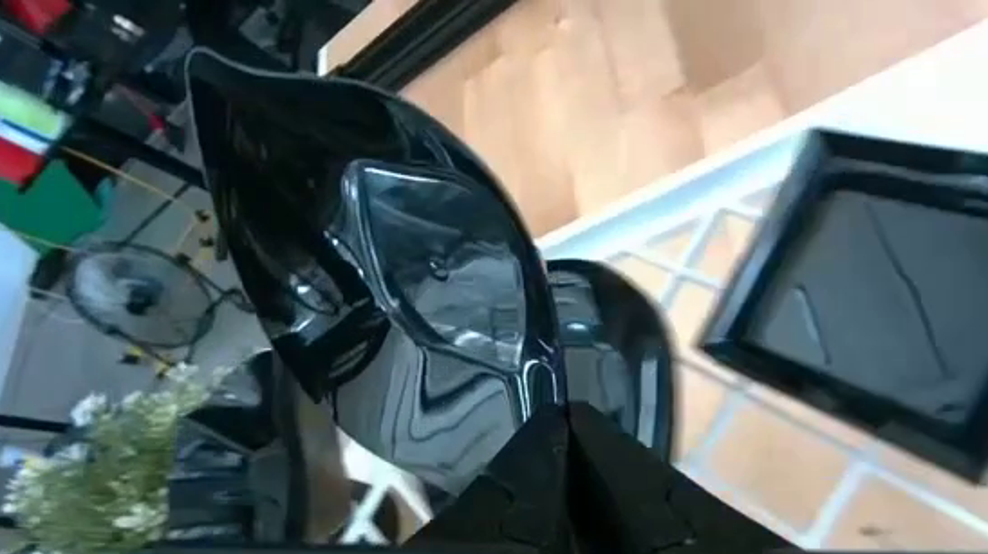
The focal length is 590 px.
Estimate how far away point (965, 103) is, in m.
0.15
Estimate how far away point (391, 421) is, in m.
0.14
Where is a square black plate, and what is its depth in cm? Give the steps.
Location: (896, 305)
Edge pixels: (843, 417), (968, 154)
Size in pixels = sqrt((968 - 843)^2 + (417 - 154)^2) = 291 px
Real size ≈ 6.4 cm
Depth = focal length * real size / size in pixels = 590 * 6.4 / 291 = 13.0 cm
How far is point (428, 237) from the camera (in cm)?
12.9
